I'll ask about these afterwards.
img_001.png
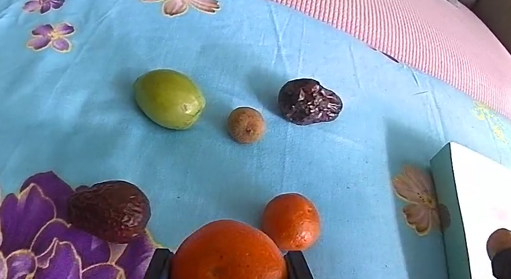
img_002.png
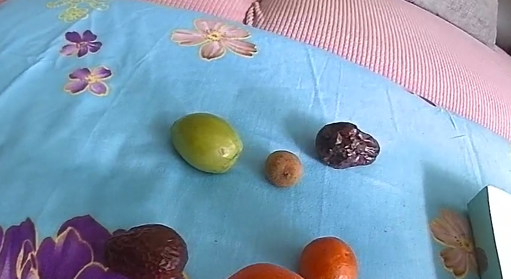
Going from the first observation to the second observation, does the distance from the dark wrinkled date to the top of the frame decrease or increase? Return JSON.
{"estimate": "increase"}

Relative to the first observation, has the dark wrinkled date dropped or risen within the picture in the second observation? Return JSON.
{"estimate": "dropped"}

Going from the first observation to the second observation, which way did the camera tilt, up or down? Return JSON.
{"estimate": "up"}

